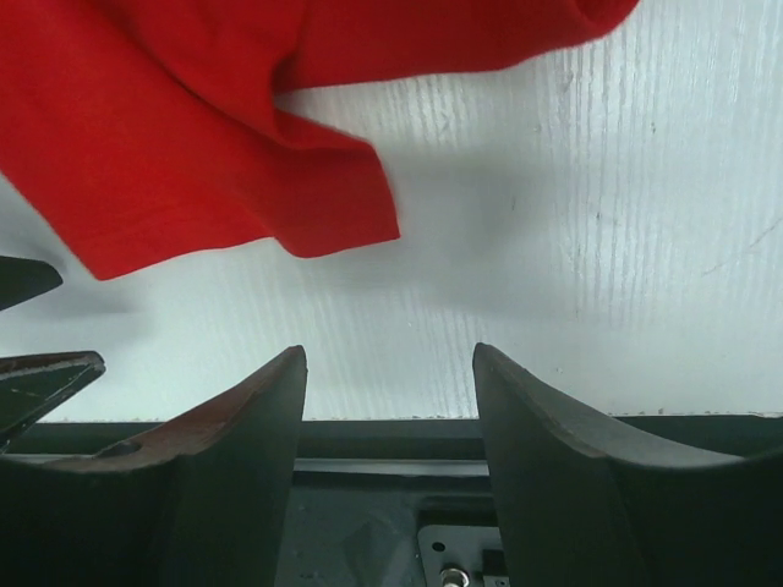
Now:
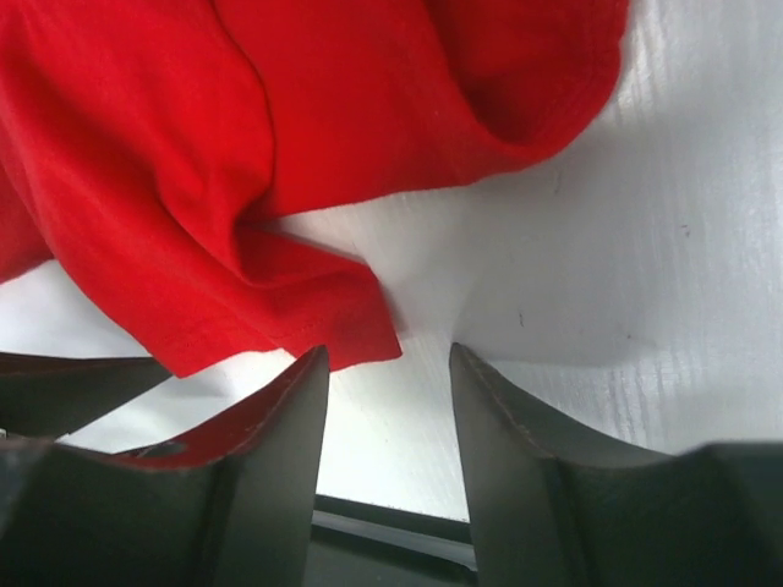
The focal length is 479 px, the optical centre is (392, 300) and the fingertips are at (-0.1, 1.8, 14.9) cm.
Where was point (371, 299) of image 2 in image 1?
[375, 178]
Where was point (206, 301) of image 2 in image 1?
[164, 184]
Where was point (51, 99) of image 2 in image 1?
out of view
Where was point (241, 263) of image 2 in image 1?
[278, 131]
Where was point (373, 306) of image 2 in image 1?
[376, 185]
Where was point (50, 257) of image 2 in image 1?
out of view
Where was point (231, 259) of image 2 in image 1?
[268, 125]
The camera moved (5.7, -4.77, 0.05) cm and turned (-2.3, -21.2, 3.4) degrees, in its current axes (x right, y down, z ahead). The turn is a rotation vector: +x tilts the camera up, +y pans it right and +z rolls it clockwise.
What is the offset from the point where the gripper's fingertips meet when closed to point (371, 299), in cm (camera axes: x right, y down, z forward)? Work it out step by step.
In image 1: (375, 178)
Lens distortion: small
Corrected for the turn = (375, 178) rotated by (2.3, 21.2, -3.4) degrees = (551, 145)
Disparity in x = 551 − 371 = 180 px
Pixels from centre = 551 − 392 = 159 px
Depth = (focal length × move right − pixels from centre × move ahead) / disparity = (479 × 5.7 − 159 × 0.05) / 180 = (2730.3 − 7.95) / 180 = 2722.35 / 180 = 15.1 cm
Right of the camera = (x − centre x) × depth / focal length = (371 − 392) × 15.1 / 479 = -0.7 cm
Down from the camera = (y − centre y) × depth / focal length = (299 − 300) × 15.1 / 479 = 0.0 cm
From the fingertips = (right, down, depth) − fingertips = (-0.7, 0.0, 15.1) − (-0.1, 1.8, 14.9) = (-0.6, -1.8, 0.2) cm
Would closing now pinch that exact spot? maybe
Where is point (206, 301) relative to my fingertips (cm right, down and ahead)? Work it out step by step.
In image 1: (164, 184)
Lens distortion: small
Corrected for the turn = (164, 184) rotated by (2.3, 21.2, -3.4) degrees = (349, 183)
Disparity in x = 349 − 206 = 143 px
Pixels from centre = 349 − 392 = -43 px
Depth = (focal length × move right − pixels from centre × move ahead) / disparity = (479 × 5.7 − (-43) × 0.05) / 143 = (2730.3 − (-2.15)) / 143 = 2732.45 / 143 = 19.1 cm
Right of the camera = (x − centre x) × depth / focal length = (206 − 392) × 19.1 / 479 = -7.4 cm
Down from the camera = (y − centre y) × depth / focal length = (301 − 300) × 19.1 / 479 = 0.0 cm
From the fingertips = (right, down, depth) − fingertips = (-7.4, 0.0, 19.1) − (-0.1, 1.8, 14.9) = (-7.3, -1.8, 4.2) cm
Would closing now pinch that exact spot? no
